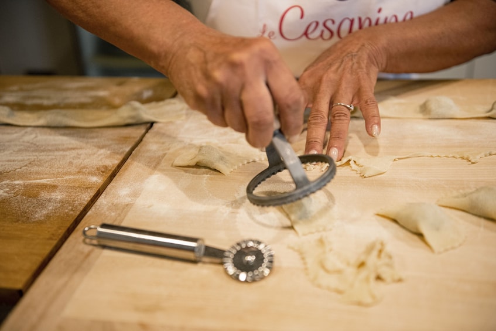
The ravioli at x=428, y=224, the cut pasta scrap at x=348, y=269: bigger? cut pasta scrap
Measure the pastry wheel handle at x=148, y=242 for me, longest side. Measure in metres. Roughly is fine. 0.12
Give me a length estimate for the pasta cutter at x=188, y=249. Measure in metres. Roughly is fine. 0.16
How wide must the gripper open to fit around the pastry wheel handle at x=148, y=242 (metres)? Roughly is fine. 0.02
Measure how far the cut pasta scrap at x=348, y=269 and the pasta cutter at x=188, y=249 are from each other. Measure in metres. Roughly is fine. 0.14
The pastry wheel handle at x=148, y=242 — depth (metres)? Roughly is fine. 0.50
Width of the cut pasta scrap at x=348, y=269 greater than 0.02 metres? Yes
